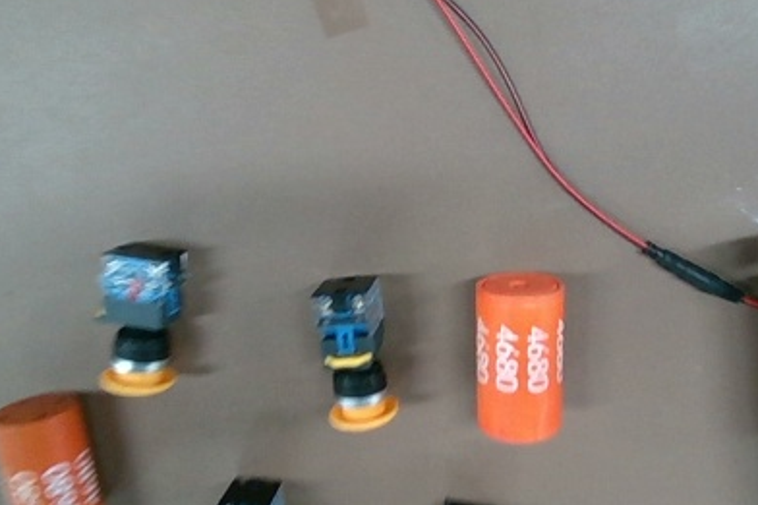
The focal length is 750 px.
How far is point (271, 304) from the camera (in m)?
0.423
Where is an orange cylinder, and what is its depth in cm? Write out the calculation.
Pixel: (521, 306)
Opposite edges: (520, 273), (520, 442)
Size in pixels = 442 - 273 = 169 px
Physical size ≈ 8.7 cm
Distance = focal length · physical size / size in pixels = 750 · 8.7 / 169 = 38.6 cm
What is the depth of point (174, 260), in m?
0.399
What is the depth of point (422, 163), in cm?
39.5
